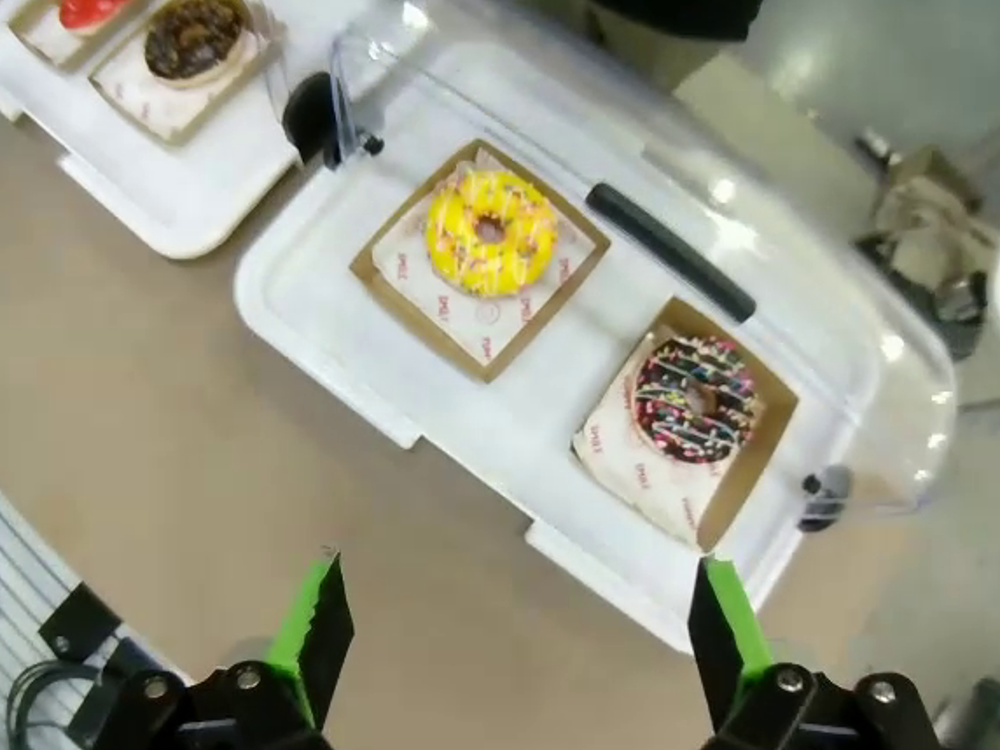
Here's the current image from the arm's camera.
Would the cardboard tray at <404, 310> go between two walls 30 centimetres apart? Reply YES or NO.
YES

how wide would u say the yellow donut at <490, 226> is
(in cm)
9.2 centimetres

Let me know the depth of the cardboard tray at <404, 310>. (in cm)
44.7 centimetres

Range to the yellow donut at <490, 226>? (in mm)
458 millimetres

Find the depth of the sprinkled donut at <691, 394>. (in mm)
440 millimetres

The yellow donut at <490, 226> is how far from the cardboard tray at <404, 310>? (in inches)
3.5 inches

